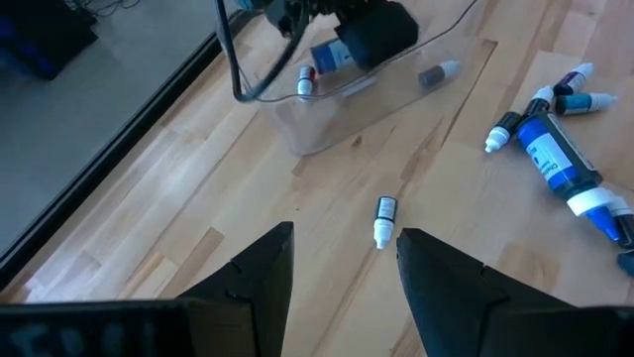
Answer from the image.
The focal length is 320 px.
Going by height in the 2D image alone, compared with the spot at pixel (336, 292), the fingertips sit higher.
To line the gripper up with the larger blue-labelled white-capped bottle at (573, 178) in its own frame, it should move 20.0 cm to the right and 3.2 cm down.
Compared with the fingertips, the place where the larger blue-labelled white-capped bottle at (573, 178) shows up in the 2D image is higher.
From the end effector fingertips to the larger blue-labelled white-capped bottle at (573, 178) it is 25.3 cm.
